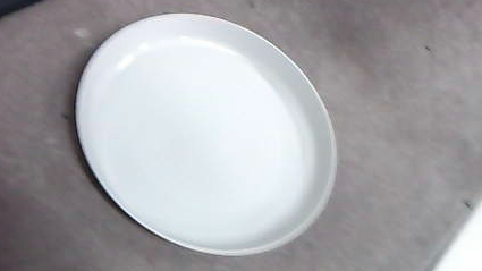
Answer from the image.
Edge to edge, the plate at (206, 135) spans 0.19m.
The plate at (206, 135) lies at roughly 0.37m from the camera.
